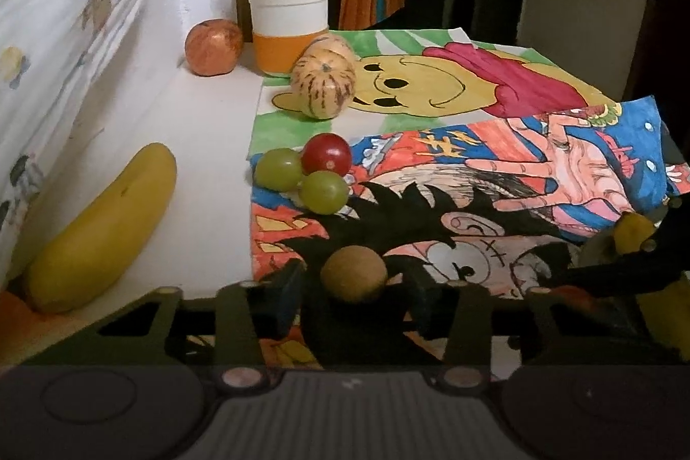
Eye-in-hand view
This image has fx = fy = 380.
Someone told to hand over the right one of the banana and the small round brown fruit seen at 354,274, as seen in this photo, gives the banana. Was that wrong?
Yes.

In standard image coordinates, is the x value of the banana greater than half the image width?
No.

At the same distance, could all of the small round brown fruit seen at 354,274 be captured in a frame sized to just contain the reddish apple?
Yes.

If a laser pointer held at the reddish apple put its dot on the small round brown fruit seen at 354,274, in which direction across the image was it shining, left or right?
Right.

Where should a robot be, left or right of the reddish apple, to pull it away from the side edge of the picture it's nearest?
Right.

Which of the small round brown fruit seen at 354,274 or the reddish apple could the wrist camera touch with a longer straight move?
The reddish apple.

